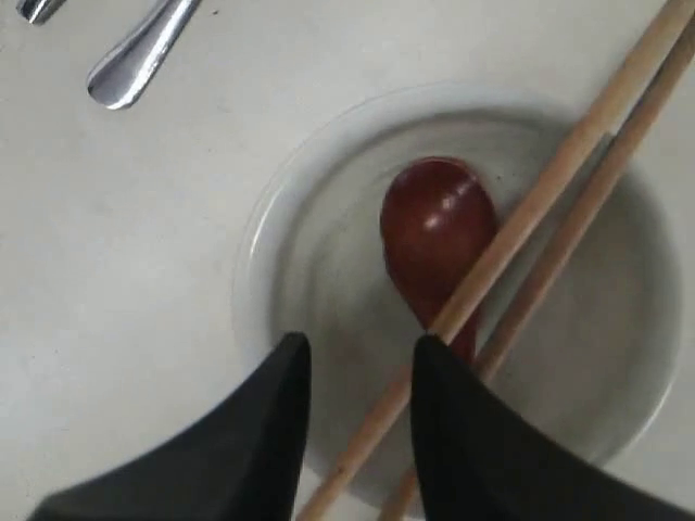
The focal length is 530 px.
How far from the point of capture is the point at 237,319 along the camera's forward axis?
159 mm

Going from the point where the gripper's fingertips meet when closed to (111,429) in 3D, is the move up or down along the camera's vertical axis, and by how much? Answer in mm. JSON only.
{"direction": "down", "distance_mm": 46}

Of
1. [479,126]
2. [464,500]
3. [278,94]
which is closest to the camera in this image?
[464,500]

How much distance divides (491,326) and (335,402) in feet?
0.21

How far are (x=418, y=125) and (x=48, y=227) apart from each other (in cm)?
15.5

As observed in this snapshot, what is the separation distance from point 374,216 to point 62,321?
13.6 centimetres

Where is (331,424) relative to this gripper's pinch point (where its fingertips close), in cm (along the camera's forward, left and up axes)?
(5.9, 0.7, -2.8)

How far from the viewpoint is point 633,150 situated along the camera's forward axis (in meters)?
0.19

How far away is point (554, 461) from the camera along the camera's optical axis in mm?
70

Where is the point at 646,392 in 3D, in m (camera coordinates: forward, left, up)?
(0.157, -0.087, -0.044)

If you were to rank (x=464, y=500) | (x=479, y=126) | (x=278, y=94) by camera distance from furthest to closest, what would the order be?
(x=278, y=94)
(x=479, y=126)
(x=464, y=500)

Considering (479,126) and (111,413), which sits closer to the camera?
(479,126)

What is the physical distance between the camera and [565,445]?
16.8cm

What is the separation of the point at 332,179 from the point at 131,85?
0.09m

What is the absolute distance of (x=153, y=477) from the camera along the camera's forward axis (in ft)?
0.20

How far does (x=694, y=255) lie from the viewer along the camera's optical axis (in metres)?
0.20

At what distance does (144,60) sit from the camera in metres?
0.20

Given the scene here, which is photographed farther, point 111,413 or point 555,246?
point 111,413

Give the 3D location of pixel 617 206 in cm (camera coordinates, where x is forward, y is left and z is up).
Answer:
(15.8, -7.9, 1.0)

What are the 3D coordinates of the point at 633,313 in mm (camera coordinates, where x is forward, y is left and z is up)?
(164, -87, -22)

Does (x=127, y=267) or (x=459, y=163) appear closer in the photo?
(x=459, y=163)

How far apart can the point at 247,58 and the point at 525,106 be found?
0.11 m

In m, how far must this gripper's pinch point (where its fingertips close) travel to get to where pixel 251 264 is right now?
0.06

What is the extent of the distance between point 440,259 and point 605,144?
0.195ft

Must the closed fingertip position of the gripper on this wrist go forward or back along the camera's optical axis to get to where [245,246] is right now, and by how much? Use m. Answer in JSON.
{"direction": "forward", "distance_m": 0.038}

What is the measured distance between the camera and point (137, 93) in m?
0.21

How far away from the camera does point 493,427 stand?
7.9 cm
